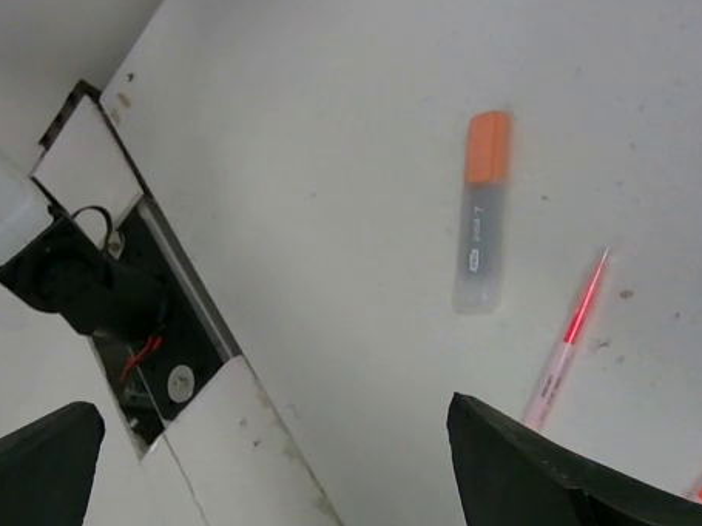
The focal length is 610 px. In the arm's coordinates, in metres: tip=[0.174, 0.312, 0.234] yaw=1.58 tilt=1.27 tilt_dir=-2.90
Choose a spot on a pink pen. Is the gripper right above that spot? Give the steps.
Pink pen: pixel (540, 403)
Where the gripper would land: (538, 473)
Error right in the image: about 0.008 m
Error up in the image: about 0.034 m
Image right, in the arm's axes = (cos(yaw), sin(yaw)) = (cos(1.58), sin(1.58)) = (-0.009, 1.000)
Image up, in the arm's axes = (-sin(yaw), cos(yaw)) = (-1.000, -0.009)
Move = error right * image right + error up * image up = 0.008 * (-0.009, 1.000) + 0.034 * (-1.000, -0.009) = (-0.034, 0.008) m
New position = tip + move = (0.174, 0.312) + (-0.034, 0.008) = (0.140, 0.320) m
Length of the move = sqrt((-0.034)^2 + 0.008^2) = 0.035 m
Lined up (within 0.02 m)? 0.035 >= 0.02, so no
